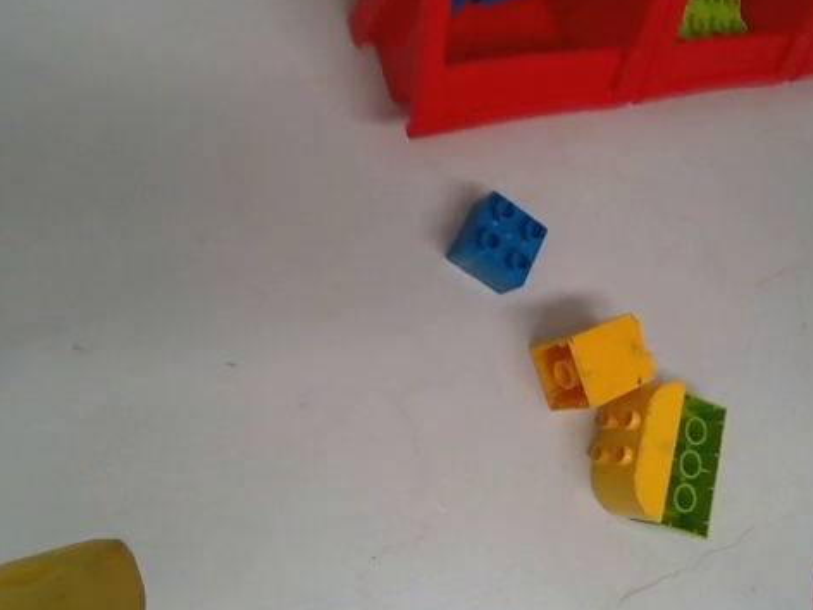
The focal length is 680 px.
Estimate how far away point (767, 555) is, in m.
0.359
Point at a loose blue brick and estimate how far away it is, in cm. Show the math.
Pixel: (498, 242)
Endpoints: (475, 279), (522, 208)
Apparent size = sqrt((522 - 475)^2 + (279 - 208)^2) = 85 px
Real size: about 3.6 cm
Depth = focal length * real size / apparent size = 680 * 3.6 / 85 = 28.8 cm
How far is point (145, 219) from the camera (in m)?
0.245
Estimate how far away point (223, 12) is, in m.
0.268
